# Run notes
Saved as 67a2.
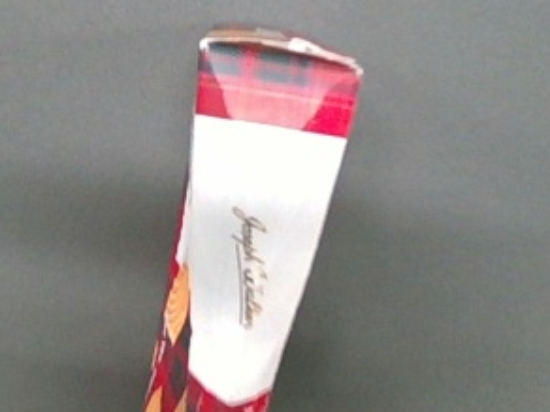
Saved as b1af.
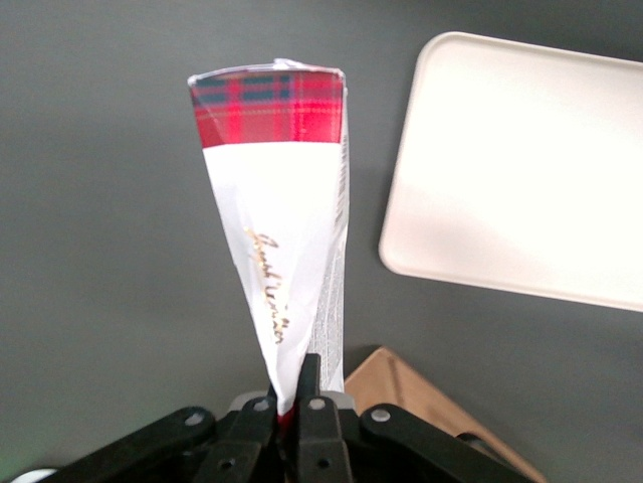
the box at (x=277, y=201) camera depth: 11.7 centimetres.
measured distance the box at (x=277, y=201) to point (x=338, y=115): 3.1 centimetres.
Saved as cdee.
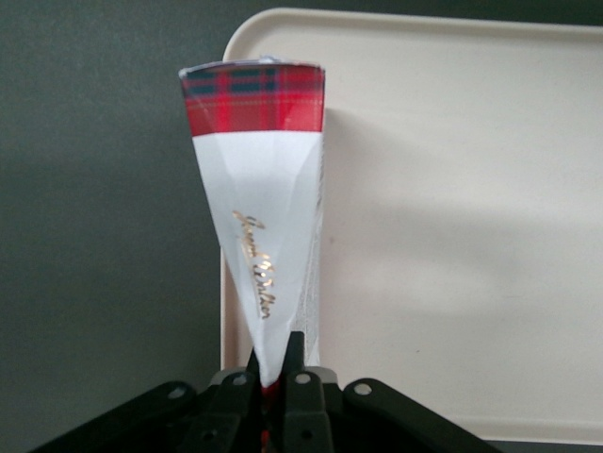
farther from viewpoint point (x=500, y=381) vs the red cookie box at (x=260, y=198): Point (x=500, y=381).
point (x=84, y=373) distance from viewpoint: 25.4 centimetres.
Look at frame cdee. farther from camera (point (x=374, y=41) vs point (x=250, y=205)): Point (x=374, y=41).
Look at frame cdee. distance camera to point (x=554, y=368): 25.6 centimetres.
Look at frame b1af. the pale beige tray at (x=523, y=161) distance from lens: 43.4 centimetres.
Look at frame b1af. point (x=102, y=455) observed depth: 9.5 centimetres.
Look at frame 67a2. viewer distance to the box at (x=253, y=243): 19.0 centimetres.
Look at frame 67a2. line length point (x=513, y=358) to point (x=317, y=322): 8.6 centimetres.
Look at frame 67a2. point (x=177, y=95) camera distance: 28.1 centimetres.
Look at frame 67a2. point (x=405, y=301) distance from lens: 30.6 centimetres.
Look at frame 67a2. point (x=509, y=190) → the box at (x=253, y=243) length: 14.5 centimetres.
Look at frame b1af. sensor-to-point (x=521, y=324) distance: 49.6 centimetres.
